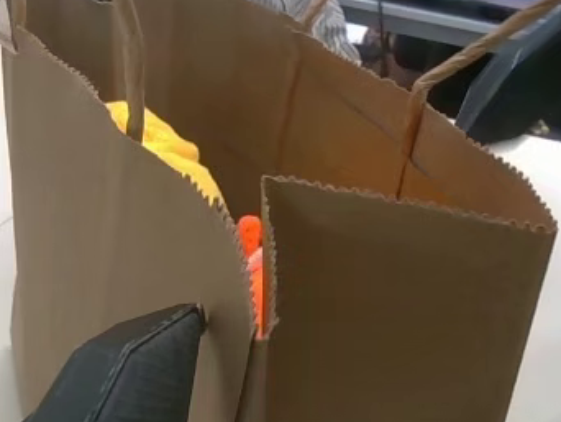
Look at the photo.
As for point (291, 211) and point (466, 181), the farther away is point (466, 181).
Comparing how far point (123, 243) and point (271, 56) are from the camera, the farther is point (271, 56).
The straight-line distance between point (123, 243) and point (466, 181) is 7 cm.
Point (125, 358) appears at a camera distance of 7 cm.
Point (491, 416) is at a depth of 13 cm.
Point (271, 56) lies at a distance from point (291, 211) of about 15 cm.
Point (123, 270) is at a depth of 13 cm.
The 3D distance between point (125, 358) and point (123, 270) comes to 6 cm.
